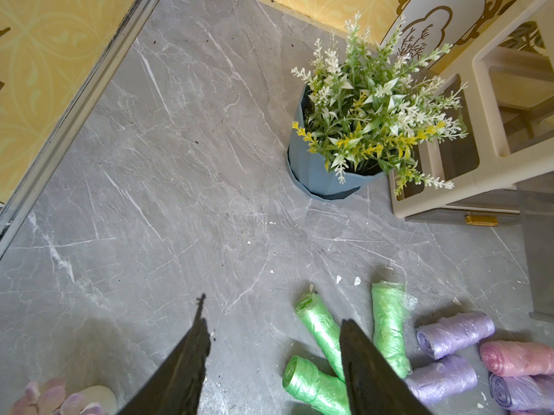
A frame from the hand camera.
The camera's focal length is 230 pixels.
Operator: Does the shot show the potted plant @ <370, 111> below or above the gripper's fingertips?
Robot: Above
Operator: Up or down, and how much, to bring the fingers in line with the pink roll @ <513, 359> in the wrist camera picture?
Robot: Down by 23.5 cm
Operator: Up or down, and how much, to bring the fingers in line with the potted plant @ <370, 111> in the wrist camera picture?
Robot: Up by 6.0 cm
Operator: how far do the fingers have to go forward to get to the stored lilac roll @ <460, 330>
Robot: About 14.4 cm
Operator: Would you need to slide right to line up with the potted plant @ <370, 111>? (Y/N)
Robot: Y
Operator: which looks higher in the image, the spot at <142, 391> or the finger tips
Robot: The finger tips
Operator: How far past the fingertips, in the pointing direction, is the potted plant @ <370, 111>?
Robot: About 17.0 cm
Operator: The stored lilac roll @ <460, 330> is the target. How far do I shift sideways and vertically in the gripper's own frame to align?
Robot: Right by 25.6 cm, down by 20.2 cm
